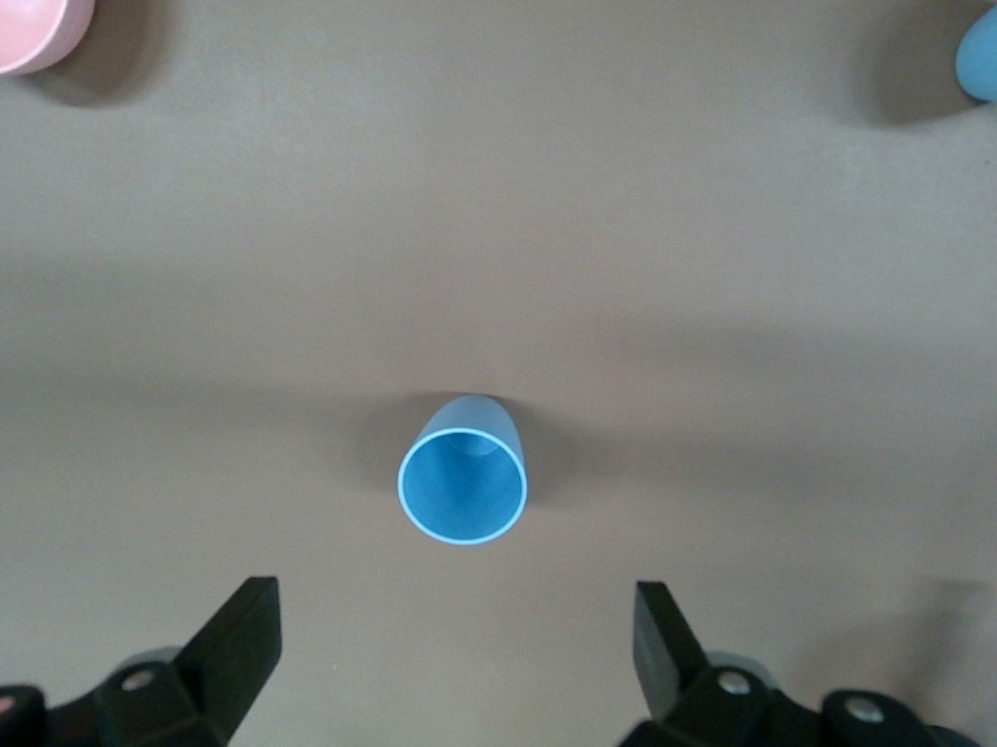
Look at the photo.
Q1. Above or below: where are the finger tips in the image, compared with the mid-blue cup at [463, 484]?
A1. below

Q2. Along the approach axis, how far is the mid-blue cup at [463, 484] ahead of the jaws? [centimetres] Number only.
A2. 27.0

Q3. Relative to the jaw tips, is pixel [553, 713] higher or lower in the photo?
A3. lower

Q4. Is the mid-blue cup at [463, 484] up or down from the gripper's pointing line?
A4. down

